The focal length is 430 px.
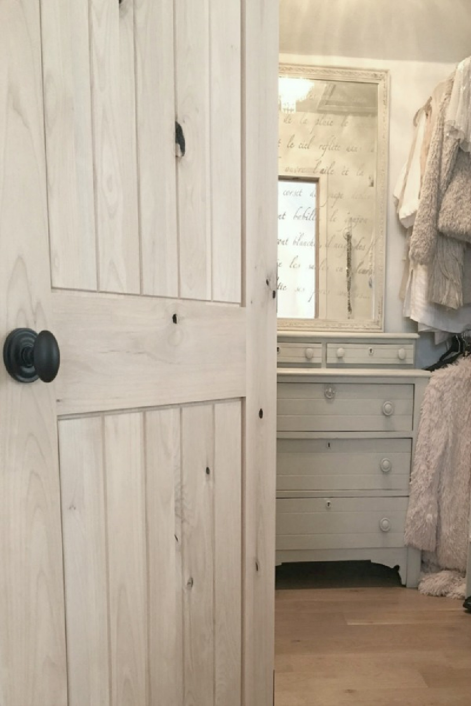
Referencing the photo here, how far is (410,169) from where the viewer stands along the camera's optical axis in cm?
186

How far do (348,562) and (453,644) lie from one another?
0.60 meters

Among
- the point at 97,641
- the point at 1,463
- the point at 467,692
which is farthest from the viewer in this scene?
the point at 467,692

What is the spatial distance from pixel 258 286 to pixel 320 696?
119 cm

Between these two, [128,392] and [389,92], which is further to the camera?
[389,92]

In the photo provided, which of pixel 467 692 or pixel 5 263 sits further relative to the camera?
pixel 467 692

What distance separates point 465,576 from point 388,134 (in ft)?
6.36

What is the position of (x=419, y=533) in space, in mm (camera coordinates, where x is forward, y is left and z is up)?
(1682, -727, -711)

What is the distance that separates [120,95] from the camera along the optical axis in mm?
607

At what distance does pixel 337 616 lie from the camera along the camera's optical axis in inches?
61.7

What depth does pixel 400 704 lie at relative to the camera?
1.18m

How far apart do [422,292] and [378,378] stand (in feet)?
1.52

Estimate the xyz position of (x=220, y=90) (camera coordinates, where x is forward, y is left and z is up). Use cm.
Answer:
(74, 3, 46)

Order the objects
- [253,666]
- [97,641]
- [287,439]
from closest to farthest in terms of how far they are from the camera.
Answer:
[97,641], [253,666], [287,439]

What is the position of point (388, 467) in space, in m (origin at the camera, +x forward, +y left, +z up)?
(1.69, -0.61, -0.46)

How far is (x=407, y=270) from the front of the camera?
6.48 ft

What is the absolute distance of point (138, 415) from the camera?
0.66 meters

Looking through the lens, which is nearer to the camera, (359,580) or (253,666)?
(253,666)

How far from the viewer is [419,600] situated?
1.66m

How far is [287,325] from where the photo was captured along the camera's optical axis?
1980 mm

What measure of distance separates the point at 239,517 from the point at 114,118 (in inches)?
27.7

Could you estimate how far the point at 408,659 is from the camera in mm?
1350

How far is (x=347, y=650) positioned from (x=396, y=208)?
5.90 ft
